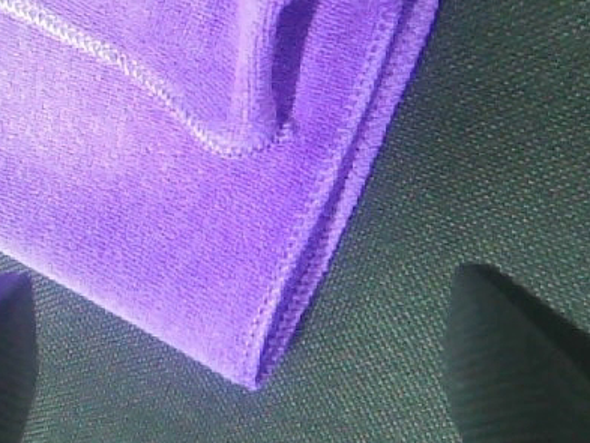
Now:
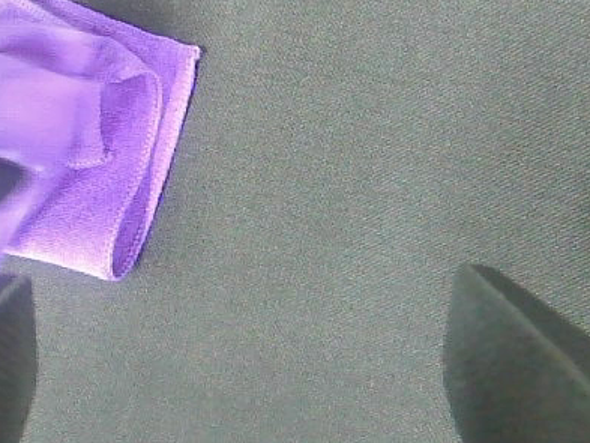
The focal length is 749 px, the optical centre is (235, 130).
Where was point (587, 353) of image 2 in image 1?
on the gripper
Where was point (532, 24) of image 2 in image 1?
out of view
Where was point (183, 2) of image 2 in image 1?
out of view
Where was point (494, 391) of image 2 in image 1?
on the gripper
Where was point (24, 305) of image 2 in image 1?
on the gripper
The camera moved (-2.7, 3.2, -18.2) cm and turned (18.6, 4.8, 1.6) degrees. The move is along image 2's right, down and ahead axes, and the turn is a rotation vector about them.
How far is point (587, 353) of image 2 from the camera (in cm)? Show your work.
Match in image 1: it moves with the camera, so can't triangulate
Estimated depth ≈ 8.9 cm
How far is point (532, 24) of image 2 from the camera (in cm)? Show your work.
Match in image 1: out of view, so can't triangulate
Estimated depth ≈ 34.4 cm
